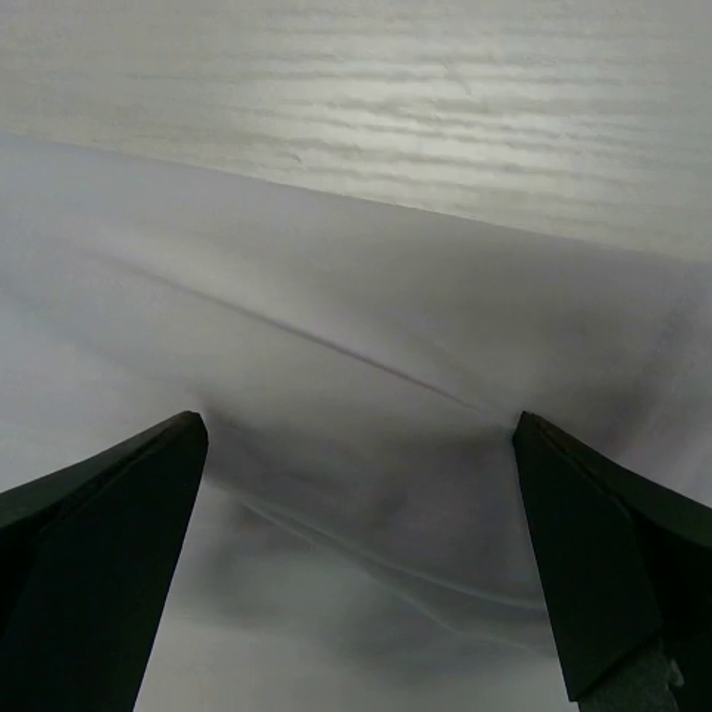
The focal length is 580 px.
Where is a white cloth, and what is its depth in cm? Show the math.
Pixel: (359, 347)
Edge pixels: (299, 534), (360, 201)
Span in pixels = sqrt((360 - 299)**2 + (534 - 201)**2) = 339 px
Actual span ~ 9.3 cm
Distance = focal length * actual span / span in pixels = 580 * 9.3 / 339 = 15.9 cm
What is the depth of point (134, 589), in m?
0.108
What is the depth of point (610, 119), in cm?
13.1
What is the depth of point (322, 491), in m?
0.162
